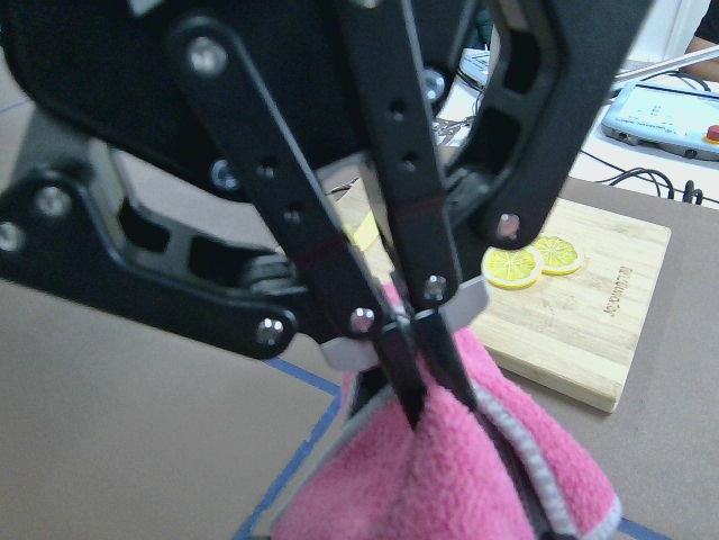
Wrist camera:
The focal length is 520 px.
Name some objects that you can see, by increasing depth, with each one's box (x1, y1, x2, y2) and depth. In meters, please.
- wooden cutting board: [337, 186, 671, 412]; 0.419 m
- yellow lemon slice: [481, 246, 543, 289]; 0.475 m
- yellow lemon slice: [531, 235, 584, 276]; 0.487 m

